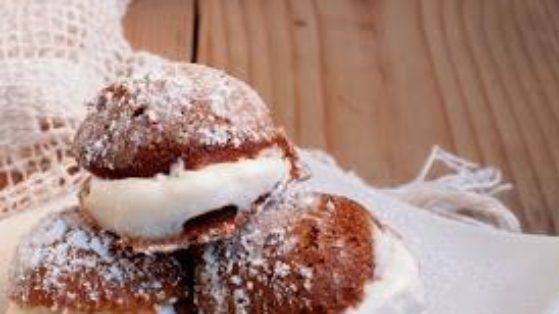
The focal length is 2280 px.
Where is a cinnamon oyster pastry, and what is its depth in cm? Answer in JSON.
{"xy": [311, 290], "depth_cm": 55.6}
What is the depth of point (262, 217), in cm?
57.7
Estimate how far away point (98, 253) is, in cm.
57.2
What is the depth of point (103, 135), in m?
0.584
